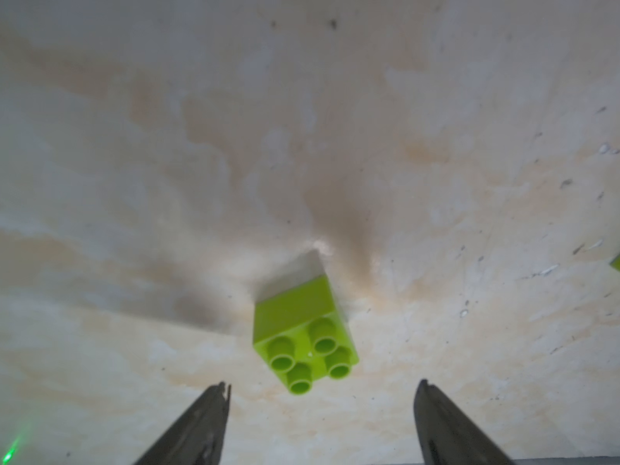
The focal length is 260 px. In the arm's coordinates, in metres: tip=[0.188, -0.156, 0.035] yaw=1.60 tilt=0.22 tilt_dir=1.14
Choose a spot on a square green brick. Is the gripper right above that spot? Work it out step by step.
Square green brick: at (304, 342)
Where the gripper would land: (312, 380)
Offset right in the image ≈ -0.002 m
Offset up in the image ≈ 0.016 m
Image right, in the arm's axes = (cos(yaw), sin(yaw)) = (cos(1.60), sin(1.60)) = (-0.029, 1.000)
Image up, in the arm's axes = (-sin(yaw), cos(yaw)) = (-1.000, -0.029)
Move = offset right × image right + offset up × image up = -0.002 × (-0.029, 1.000) + 0.016 × (-1.000, -0.029) = (-0.016, -0.002) m
Goal = tip + move = (0.188, -0.156) + (-0.016, -0.002) = (0.172, -0.158) m
Distance to move = √((-0.016)² + (-0.002)²) = 0.016 m
Lined up (within 0.02 m)? 0.016 < 0.02, so yes
